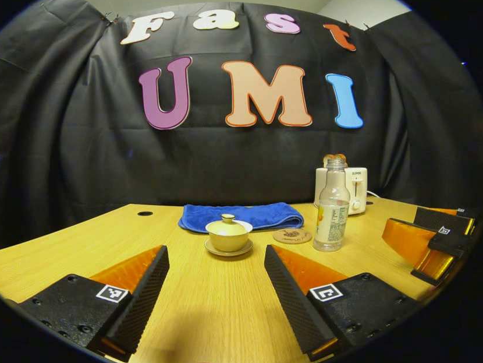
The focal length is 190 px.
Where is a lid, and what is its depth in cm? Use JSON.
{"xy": [225, 228], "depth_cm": 29.5}
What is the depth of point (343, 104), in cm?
63.4
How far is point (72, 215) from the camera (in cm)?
60.4
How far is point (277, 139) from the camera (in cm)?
65.7
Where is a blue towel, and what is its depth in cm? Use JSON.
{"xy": [272, 216], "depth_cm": 46.6}
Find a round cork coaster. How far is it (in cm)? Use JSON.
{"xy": [290, 235], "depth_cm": 36.5}
